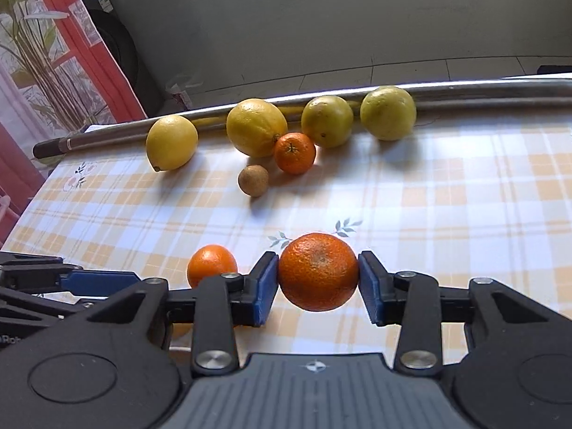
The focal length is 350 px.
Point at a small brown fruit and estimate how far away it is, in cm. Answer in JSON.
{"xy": [254, 178], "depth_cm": 28.5}
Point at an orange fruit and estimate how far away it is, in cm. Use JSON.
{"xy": [319, 273], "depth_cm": 12.4}
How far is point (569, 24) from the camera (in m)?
0.969
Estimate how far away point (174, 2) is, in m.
1.297
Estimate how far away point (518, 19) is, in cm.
103.9
